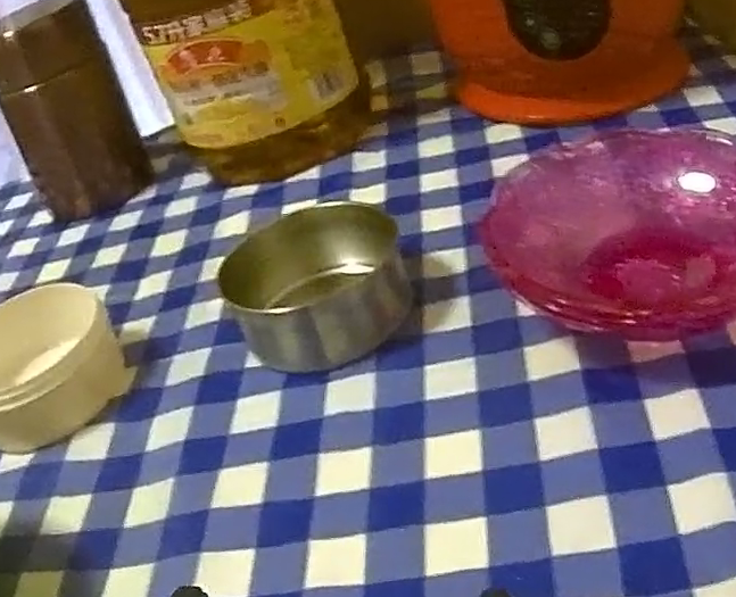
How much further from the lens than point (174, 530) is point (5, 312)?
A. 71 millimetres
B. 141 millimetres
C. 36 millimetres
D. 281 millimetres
B
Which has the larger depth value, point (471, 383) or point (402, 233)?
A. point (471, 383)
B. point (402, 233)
B
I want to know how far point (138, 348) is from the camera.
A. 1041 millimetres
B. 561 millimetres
B
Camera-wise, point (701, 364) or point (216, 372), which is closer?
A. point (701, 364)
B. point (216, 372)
A
